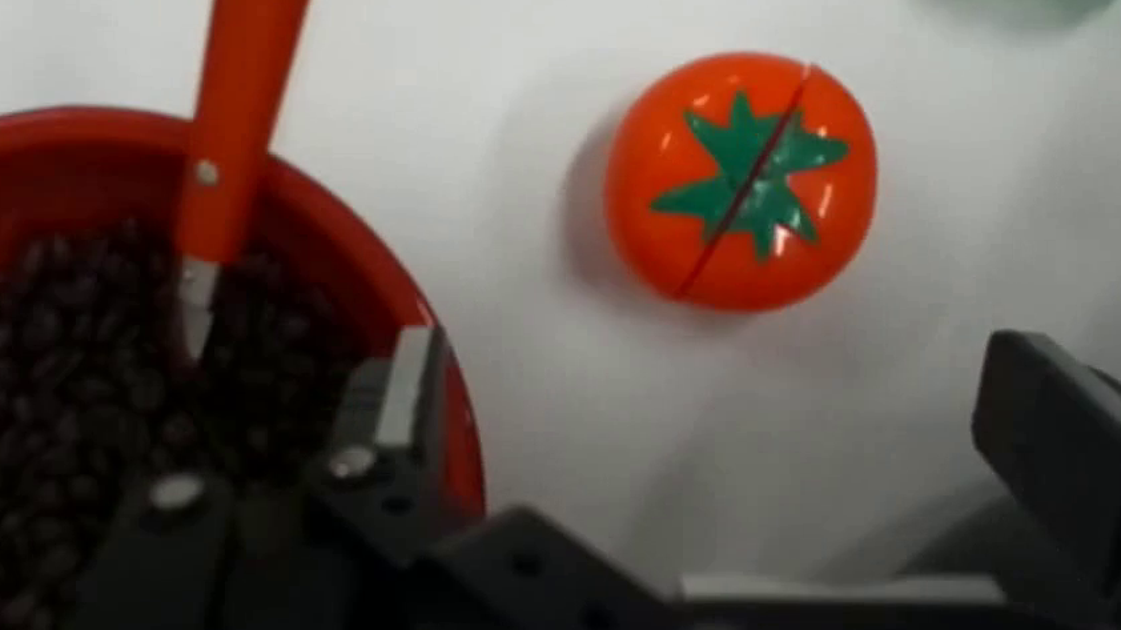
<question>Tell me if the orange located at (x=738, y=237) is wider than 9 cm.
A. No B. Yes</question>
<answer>A.</answer>
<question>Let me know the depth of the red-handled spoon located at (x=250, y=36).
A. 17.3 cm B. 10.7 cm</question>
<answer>A.</answer>
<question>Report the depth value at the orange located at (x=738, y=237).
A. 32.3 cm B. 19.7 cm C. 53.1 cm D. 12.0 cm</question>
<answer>B.</answer>
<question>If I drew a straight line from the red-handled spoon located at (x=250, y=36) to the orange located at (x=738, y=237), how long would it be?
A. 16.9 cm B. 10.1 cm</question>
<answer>B.</answer>
